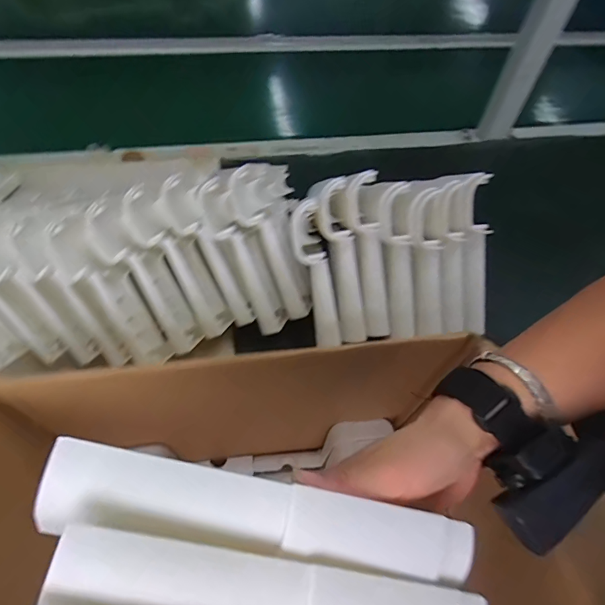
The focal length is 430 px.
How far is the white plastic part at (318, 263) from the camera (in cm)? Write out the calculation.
Edges: (299, 202), (330, 348)
Real size ≈ 15.8 cm
Size in pixels = √((330 − 299)² + (348 − 202)²) = 149 px
Distance from the camera = focal length × real size / size in pixels = 430 × 15.8 / 149 = 45.6 cm
